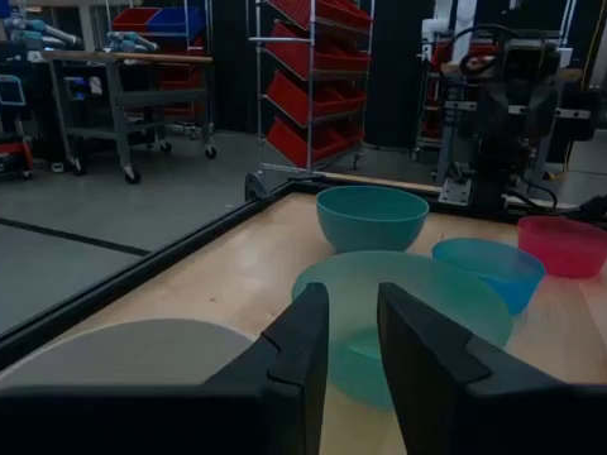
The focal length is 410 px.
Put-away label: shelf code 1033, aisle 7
Q: Looking from the camera, how much further away is the spot at x=162, y=49 than the spot at x=103, y=252 in meters? Leave out the unit.
A: 2.37
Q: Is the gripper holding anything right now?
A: It doesn't appear to be.
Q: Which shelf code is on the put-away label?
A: 1033
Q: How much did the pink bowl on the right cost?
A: I can't tell its price from a photo.
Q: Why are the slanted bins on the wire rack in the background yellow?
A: They're red, not yellow.
